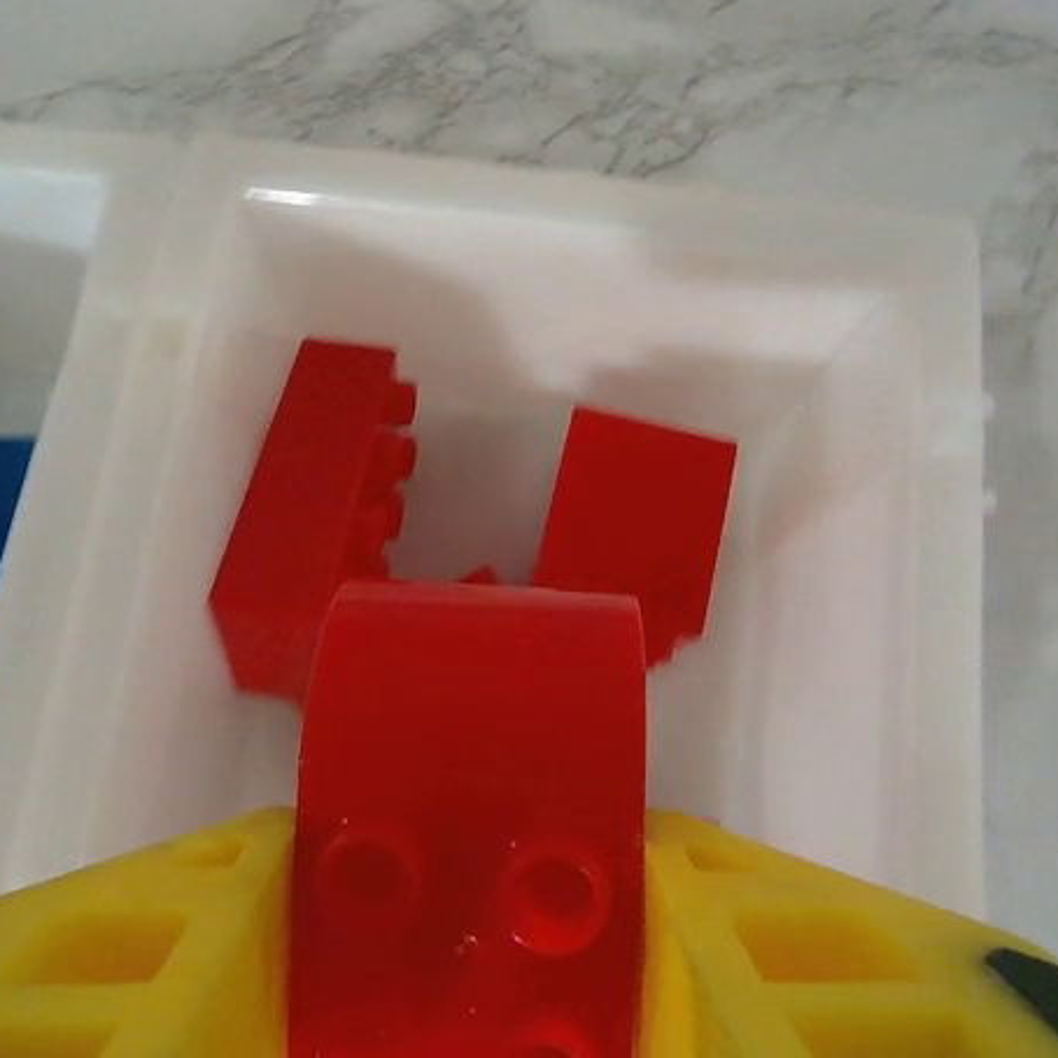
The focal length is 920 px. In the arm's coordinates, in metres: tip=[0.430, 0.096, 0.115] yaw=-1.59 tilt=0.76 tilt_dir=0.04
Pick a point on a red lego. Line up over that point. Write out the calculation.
Red lego: at (471, 756)
Going straight down, the gripper lands at: (464, 860)
Offset right in the image ≈ 0.001 m
Offset up in the image ≈ 0.010 m
Image right, in the arm's axes = (cos(yaw), sin(yaw)) = (cos(-1.59), sin(-1.59)) = (-0.019, -1.000)
Image up, in the arm's axes = (-sin(yaw), cos(yaw)) = (1.000, -0.019)
Move = offset right × image right + offset up × image up = 0.001 × (-0.019, -1.000) + 0.010 × (1.000, -0.019) = (0.010, -0.001) m
Goal = tip + move = (0.430, 0.096) + (0.010, -0.001) = (0.440, 0.095) m
Length of the move = √(0.010² + (-0.001)²) = 0.010 m
Already lined up (within 0.02 m)? 0.010 < 0.02, so yes
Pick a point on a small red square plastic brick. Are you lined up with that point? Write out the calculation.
Small red square plastic brick: at (642, 488)
Going straight down, the gripper lands at: (464, 860)
Offset right in the image ≈ 0.029 m
Offset up in the image ≈ 0.063 m
Image right, in the arm's axes = (cos(yaw), sin(yaw)) = (cos(-1.59), sin(-1.59)) = (-0.019, -1.000)
Image up, in the arm's axes = (-sin(yaw), cos(yaw)) = (1.000, -0.019)
Move = offset right × image right + offset up × image up = 0.029 × (-0.019, -1.000) + 0.063 × (1.000, -0.019) = (0.062, -0.030) m
Goal = tip + move = (0.430, 0.096) + (0.062, -0.030) = (0.492, 0.066) m
Length of the move = √(0.062² + (-0.030)²) = 0.069 m
Lined up (within 0.02 m)? 0.069 ≥ 0.02, so no
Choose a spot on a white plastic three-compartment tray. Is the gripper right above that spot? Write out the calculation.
White plastic three-compartment tray: at (150, 276)
Going straight down, the gripper lands at: (464, 860)
Offset right in the image ≈ -0.048 m
Offset up in the image ≈ 0.080 m
Image right, in the arm's axes = (cos(yaw), sin(yaw)) = (cos(-1.59), sin(-1.59)) = (-0.019, -1.000)
Image up, in the arm's axes = (-sin(yaw), cos(yaw)) = (1.000, -0.019)
Move = offset right × image right + offset up × image up = -0.048 × (-0.019, -1.000) + 0.080 × (1.000, -0.019) = (0.081, 0.046) m
Goal = tip + move = (0.430, 0.096) + (0.081, 0.046) = (0.511, 0.142) m
Length of the move = √(0.081² + 0.046²) = 0.093 m
Lined up (within 0.02 m)? 0.093 ≥ 0.02, so no
